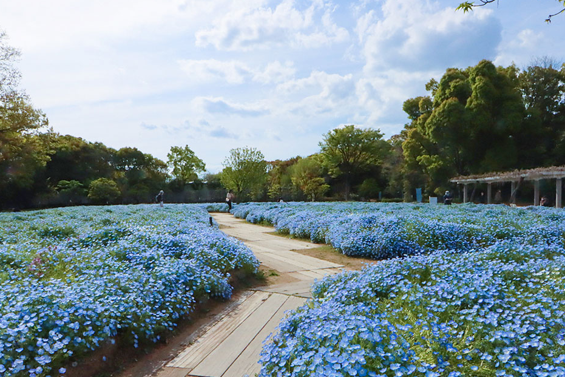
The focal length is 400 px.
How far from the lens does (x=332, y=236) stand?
34.3 ft

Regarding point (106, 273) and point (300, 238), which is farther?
point (300, 238)

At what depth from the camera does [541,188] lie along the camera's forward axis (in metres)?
33.5

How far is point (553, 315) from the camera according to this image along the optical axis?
9.95ft

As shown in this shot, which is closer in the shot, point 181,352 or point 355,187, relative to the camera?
point 181,352

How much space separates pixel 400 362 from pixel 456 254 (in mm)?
3773

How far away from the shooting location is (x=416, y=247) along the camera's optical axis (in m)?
8.23

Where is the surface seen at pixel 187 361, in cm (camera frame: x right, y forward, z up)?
(-92, 370, -168)

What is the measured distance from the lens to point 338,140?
4674cm

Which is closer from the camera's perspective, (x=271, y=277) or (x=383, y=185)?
(x=271, y=277)

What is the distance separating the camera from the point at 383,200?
42.6m

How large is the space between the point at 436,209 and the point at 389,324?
13291 millimetres

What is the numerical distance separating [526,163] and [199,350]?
36.7m

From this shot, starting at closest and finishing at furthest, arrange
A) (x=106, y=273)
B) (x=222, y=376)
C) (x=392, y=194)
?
(x=222, y=376) → (x=106, y=273) → (x=392, y=194)

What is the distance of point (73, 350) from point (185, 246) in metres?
3.55

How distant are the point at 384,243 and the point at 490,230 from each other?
218 centimetres

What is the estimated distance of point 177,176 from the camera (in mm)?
53740

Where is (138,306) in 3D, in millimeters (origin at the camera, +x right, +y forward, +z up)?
(-1479, 3984, -1218)

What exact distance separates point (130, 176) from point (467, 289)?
47.6m

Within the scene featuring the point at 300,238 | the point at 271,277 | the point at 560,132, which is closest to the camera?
the point at 271,277

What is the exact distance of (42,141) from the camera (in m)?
28.2

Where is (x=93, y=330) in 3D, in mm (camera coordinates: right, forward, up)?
(-1647, 3375, -1249)

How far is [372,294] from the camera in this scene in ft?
13.5
